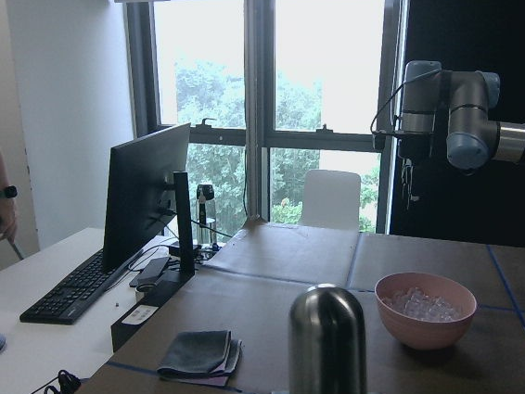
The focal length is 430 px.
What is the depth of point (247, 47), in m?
1.383
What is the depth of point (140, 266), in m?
1.398
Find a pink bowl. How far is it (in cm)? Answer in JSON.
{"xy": [421, 335], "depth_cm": 78.4}
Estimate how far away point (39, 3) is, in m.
2.078
